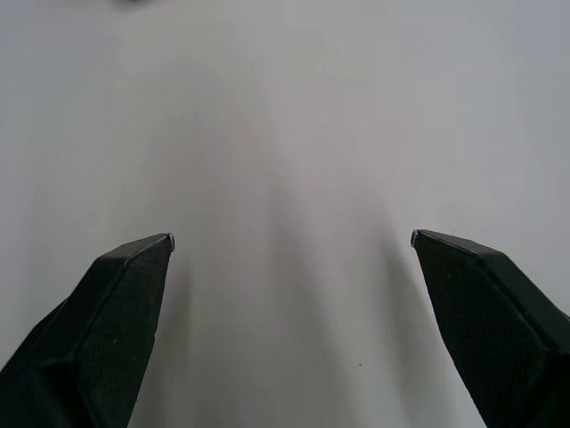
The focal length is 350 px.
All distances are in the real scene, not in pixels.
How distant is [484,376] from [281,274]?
0.226ft

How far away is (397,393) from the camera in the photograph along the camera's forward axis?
10.3 centimetres

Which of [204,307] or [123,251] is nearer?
[123,251]

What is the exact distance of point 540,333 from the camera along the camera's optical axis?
0.186ft

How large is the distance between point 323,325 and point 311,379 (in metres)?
0.017

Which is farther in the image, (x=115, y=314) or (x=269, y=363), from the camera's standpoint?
(x=269, y=363)

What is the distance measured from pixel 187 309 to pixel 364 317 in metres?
0.059

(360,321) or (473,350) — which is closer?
(473,350)

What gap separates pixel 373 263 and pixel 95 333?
88 mm

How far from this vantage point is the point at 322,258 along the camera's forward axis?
12.4cm

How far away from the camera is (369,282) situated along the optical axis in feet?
0.388

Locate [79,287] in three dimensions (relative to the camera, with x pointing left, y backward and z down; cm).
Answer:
(3.8, -6.6, 1.4)

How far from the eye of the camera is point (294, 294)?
0.120m

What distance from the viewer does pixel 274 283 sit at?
12.3 centimetres

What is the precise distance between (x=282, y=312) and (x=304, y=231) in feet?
0.098

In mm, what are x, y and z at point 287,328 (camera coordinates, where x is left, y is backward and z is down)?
(-2, -116, 38)

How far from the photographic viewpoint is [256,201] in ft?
0.440

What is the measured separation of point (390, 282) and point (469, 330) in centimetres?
4.3

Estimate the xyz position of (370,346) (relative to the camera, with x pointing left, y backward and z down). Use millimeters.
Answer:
(-29, -110, 42)

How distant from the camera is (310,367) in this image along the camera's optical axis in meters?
0.110

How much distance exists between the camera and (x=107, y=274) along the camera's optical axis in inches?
2.72
